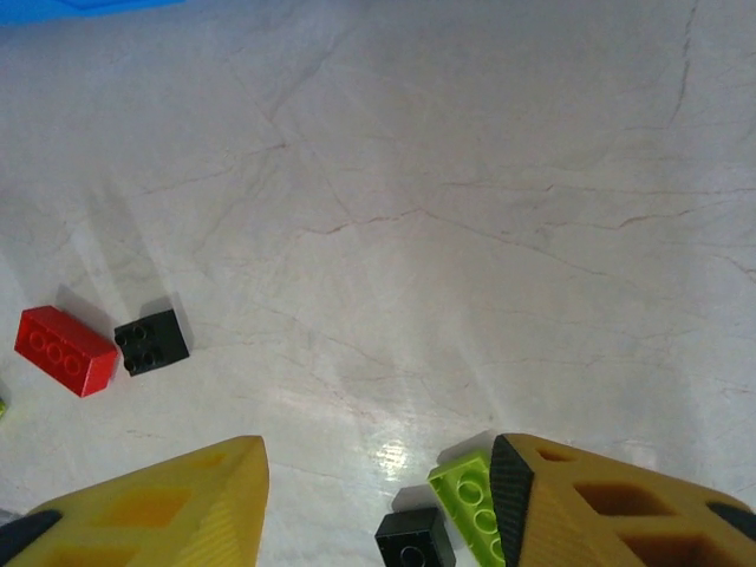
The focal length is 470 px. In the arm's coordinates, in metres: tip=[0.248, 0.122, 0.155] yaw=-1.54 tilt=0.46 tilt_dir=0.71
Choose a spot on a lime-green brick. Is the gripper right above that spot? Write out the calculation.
Lime-green brick: at (471, 506)
Going straight down, the gripper lands at: (466, 326)
Offset right in the image ≈ 0.004 m
Offset up in the image ≈ -0.089 m
Image right, in the arm's axes = (cos(yaw), sin(yaw)) = (cos(-1.54), sin(-1.54)) = (0.031, -1.000)
Image up, in the arm's axes = (-sin(yaw), cos(yaw)) = (1.000, 0.031)
Move = offset right × image right + offset up × image up = 0.004 × (0.031, -1.000) + (-0.089) × (1.000, 0.031) = (-0.089, -0.007) m
Target = tip + move = (0.248, 0.122) + (-0.089, -0.007) = (0.159, 0.115) m
Length of the move = √((-0.089)² + (-0.007)²) = 0.089 m
Lined up (within 0.02 m)? 0.089 ≥ 0.02, so no
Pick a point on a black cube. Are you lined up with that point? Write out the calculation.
Black cube: at (414, 543)
Going straight down, the gripper lands at: (466, 326)
Offset right in the image ≈ -0.023 m
Offset up in the image ≈ -0.108 m
Image right, in the arm's axes = (cos(yaw), sin(yaw)) = (cos(-1.54), sin(-1.54)) = (0.031, -1.000)
Image up, in the arm's axes = (-sin(yaw), cos(yaw)) = (1.000, 0.031)
Move = offset right × image right + offset up × image up = -0.023 × (0.031, -1.000) + (-0.108) × (1.000, 0.031) = (-0.109, 0.020) m
Target = tip + move = (0.248, 0.122) + (-0.109, 0.020) = (0.139, 0.142) m
Length of the move = √((-0.109)² + 0.020²) = 0.111 m
Lined up (within 0.02 m)? 0.111 ≥ 0.02, so no
